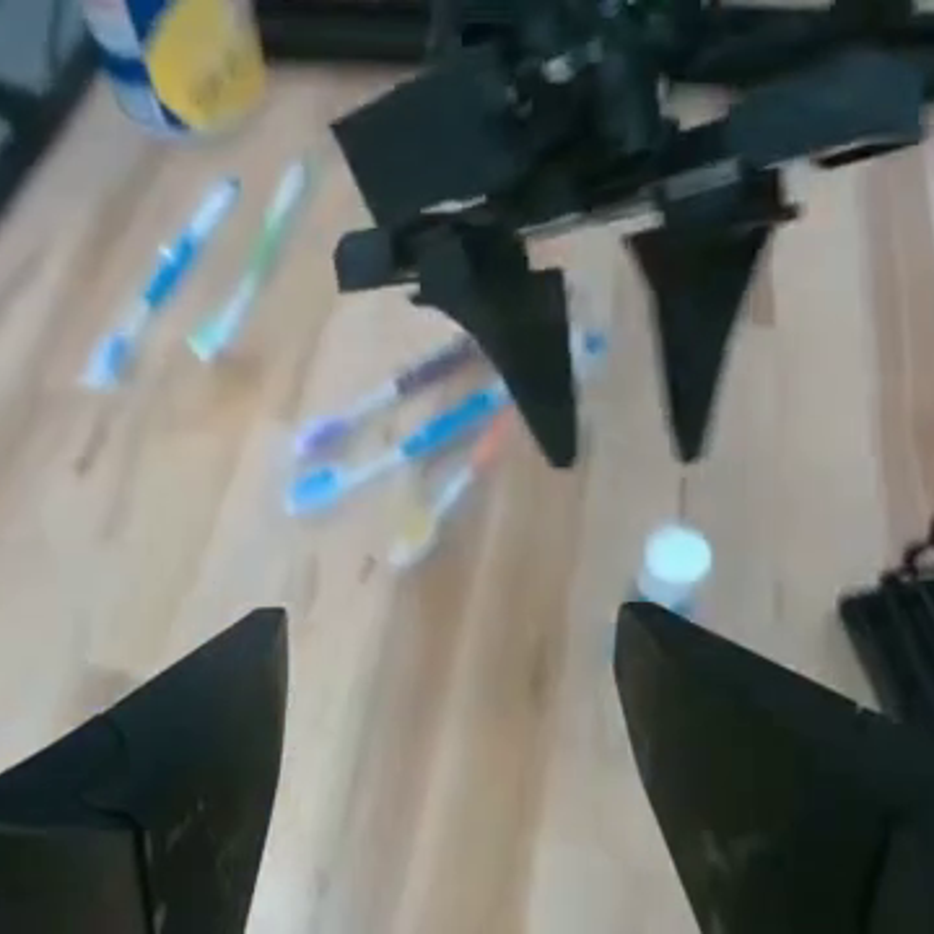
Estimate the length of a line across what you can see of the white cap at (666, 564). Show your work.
True size ≈ 2.2 cm
Edge pixels: (643, 556), (707, 578)
Size in pixels = √((707 − 643)² + (578 − 556)²) = 68 px
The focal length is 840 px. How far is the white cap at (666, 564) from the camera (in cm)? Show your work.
Distance from the camera = focal length × true size ÷ size in pixels = 840 × 2.2 ÷ 68 = 27.2 cm
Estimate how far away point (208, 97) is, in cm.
55.6
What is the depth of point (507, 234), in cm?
28.0
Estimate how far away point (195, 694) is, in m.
0.078
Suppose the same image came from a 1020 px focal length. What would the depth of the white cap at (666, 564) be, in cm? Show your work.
Distance from the camera = focal length × true size ÷ size in pixels = 1020 × 2.2 ÷ 68 = 33.0 cm
